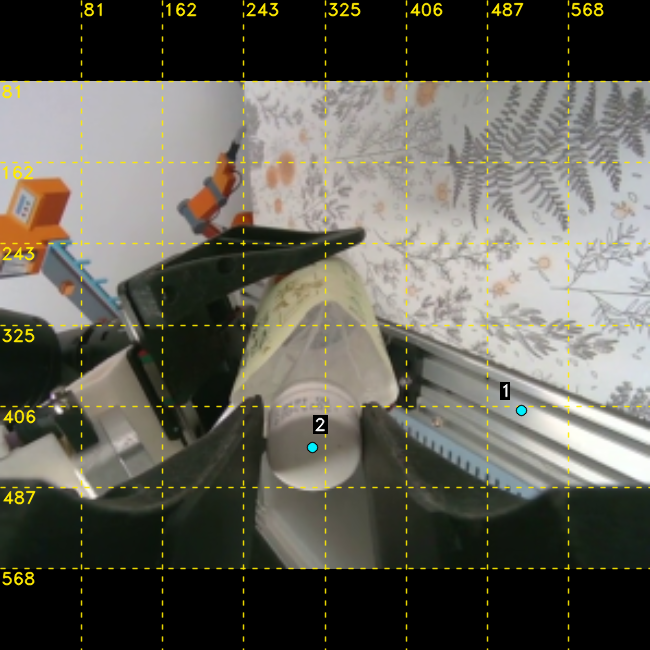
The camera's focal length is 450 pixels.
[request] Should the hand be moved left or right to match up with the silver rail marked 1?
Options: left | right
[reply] right
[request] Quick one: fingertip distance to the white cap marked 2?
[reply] 0.8 inches
